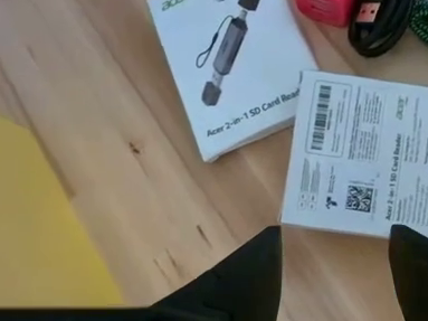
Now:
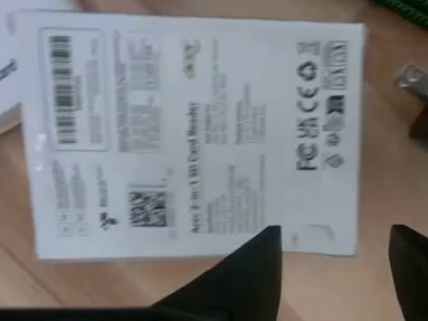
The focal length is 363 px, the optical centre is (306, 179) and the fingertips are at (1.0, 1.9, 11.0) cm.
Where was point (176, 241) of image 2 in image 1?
[373, 223]
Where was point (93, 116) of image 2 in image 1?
[335, 135]
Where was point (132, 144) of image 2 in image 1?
[356, 155]
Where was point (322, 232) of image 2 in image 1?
out of view
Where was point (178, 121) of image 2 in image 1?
[388, 144]
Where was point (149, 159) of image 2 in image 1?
[365, 166]
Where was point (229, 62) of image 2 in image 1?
[425, 112]
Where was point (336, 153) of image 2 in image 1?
out of view
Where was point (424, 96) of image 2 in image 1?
out of view
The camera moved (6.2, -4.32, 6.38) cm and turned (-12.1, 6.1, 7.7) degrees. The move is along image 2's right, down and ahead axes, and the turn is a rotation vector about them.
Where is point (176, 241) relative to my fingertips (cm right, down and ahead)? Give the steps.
Same point in image 1: (373, 223)
Lens distortion: small
With the camera's turn undone = (373, 223) rotated by (12.1, -6.1, -7.7) degrees = (334, 139)
Shift in x = 334 - 176 = 158 px
Pixels from centre = 334 - 306 = 28 px
Depth = (focal length * move right - pixels from centre * move ahead) / shift = (363 * 6.2 - 28 * 6.38) / 158 = (2250.6 - 178.64) / 158 = 2071.96 / 158 = 13.1 cm
Right of the camera = (x - centre x) * depth / focal length = (176 - 306) * 13.1 / 363 = -4.7 cm
Down from the camera = (y - centre y) * depth / focal length = (241 - 179) * 13.1 / 363 = 2.2 cm
From the fingertips = (right, down, depth) - fingertips = (-4.7, 2.2, 13.1) - (1.0, 1.9, 11.0) = (-5.7, 0.3, 2.1) cm
Between the fingers? no
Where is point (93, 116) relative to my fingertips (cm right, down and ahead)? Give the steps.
Same point in image 1: (335, 135)
Lens distortion: small
With the camera's turn undone = (335, 135) rotated by (12.1, -6.1, -7.7) degrees = (285, 53)
Shift in x = 285 - 93 = 192 px
Pixels from centre = 285 - 306 = -21 px
Depth = (focal length * move right - pixels from centre * move ahead) / shift = (363 * 6.2 - (-21) * 6.38) / 192 = (2250.6 - (-133.98)) / 192 = 2384.58 / 192 = 12.4 cm
Right of the camera = (x - centre x) * depth / focal length = (93 - 306) * 12.4 / 363 = -7.3 cm
Down from the camera = (y - centre y) * depth / focal length = (116 - 179) * 12.4 / 363 = -2.2 cm
From the fingertips = (right, down, depth) - fingertips = (-7.3, -2.2, 12.4) - (1.0, 1.9, 11.0) = (-8.3, -4.1, 1.4) cm
Between the fingers? no
